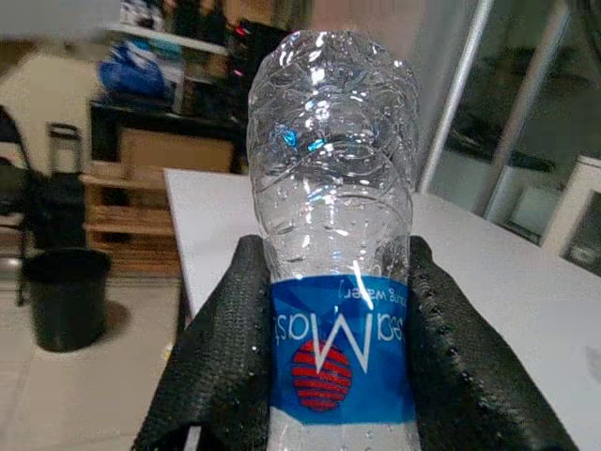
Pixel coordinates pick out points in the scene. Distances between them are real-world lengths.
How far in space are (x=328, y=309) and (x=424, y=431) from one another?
26mm

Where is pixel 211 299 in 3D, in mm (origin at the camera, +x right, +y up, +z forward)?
(-17, -15, 71)

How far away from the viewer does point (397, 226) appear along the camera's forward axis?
78 mm

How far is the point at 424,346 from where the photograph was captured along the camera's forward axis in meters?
0.065

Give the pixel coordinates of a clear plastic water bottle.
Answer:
[329, 188]

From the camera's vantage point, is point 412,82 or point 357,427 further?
point 412,82

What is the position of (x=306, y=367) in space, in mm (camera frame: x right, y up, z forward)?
(1, -25, 65)

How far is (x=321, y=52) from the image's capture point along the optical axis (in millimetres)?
84

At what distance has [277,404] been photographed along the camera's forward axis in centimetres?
6.6

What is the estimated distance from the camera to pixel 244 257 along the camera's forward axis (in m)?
0.081

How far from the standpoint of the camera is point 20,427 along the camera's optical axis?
0.890 meters

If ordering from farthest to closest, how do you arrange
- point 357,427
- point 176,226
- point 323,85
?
point 176,226 > point 323,85 > point 357,427

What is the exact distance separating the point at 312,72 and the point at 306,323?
5.5 cm

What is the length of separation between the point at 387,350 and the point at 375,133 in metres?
0.045

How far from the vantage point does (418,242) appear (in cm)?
9.4

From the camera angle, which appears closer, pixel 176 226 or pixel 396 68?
pixel 396 68

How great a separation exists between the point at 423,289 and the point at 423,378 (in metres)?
0.016

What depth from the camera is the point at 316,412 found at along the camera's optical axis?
6.3cm
